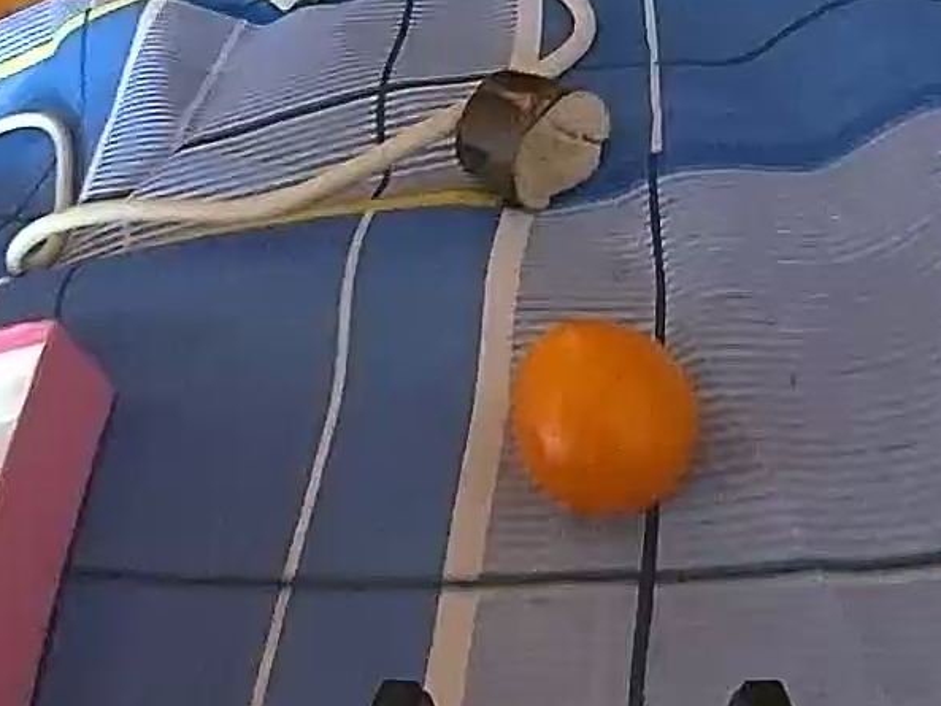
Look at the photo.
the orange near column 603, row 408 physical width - 3 centimeters
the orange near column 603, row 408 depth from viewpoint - 17 centimeters
